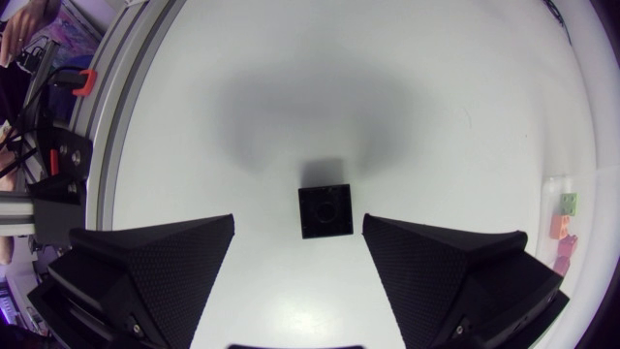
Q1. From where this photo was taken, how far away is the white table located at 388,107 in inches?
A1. 6.2 in

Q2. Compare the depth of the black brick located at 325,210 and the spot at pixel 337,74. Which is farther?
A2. the spot at pixel 337,74

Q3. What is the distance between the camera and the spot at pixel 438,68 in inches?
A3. 6.2 in

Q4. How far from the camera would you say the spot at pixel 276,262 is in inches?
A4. 5.9 in

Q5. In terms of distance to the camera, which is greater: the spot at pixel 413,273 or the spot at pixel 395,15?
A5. the spot at pixel 395,15

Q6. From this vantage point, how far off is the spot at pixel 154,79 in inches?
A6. 6.8 in

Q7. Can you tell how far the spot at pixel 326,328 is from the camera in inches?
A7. 5.6 in

